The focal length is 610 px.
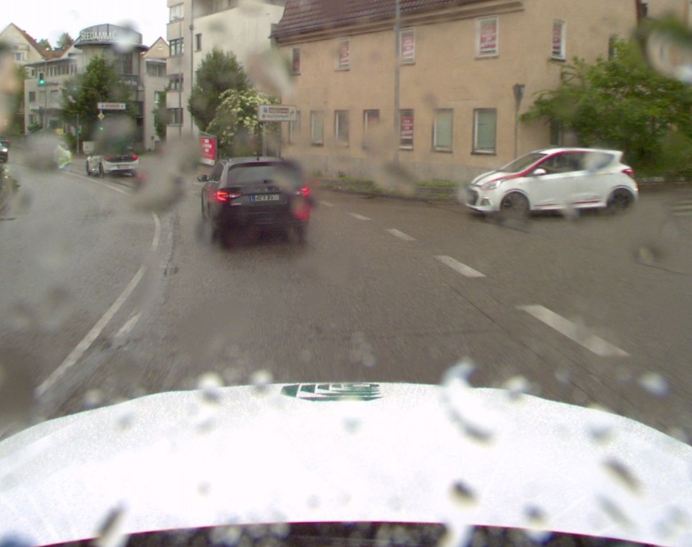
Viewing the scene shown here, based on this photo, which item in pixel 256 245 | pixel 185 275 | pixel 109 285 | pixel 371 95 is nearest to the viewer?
pixel 109 285

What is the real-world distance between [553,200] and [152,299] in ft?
31.1

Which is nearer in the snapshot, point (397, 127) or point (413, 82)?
point (397, 127)

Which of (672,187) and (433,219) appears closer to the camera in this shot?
(433,219)

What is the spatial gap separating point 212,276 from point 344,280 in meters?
1.72

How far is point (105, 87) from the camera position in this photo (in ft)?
207

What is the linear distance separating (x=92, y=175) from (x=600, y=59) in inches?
940

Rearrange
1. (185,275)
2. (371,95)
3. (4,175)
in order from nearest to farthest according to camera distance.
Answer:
1. (185,275)
2. (4,175)
3. (371,95)

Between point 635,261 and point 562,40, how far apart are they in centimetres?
1399

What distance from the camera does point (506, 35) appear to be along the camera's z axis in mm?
18630

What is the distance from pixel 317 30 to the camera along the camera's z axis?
982 inches

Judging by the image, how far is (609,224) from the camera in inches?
470

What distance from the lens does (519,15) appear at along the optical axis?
59.7 feet

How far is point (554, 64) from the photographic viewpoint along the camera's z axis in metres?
19.5

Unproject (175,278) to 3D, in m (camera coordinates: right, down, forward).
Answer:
(-2.16, 0.05, 7.80)

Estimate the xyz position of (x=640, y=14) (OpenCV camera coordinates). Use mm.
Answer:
(11626, -10015, 22839)

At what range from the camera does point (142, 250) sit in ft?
32.9

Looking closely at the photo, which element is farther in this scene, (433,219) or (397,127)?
(397,127)

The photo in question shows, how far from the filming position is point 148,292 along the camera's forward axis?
7.17 m

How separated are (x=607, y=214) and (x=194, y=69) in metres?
40.6

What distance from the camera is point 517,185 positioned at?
13.2 meters

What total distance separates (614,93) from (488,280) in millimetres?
15357

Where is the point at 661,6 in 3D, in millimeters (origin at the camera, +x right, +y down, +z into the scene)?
(14441, -11935, 26470)
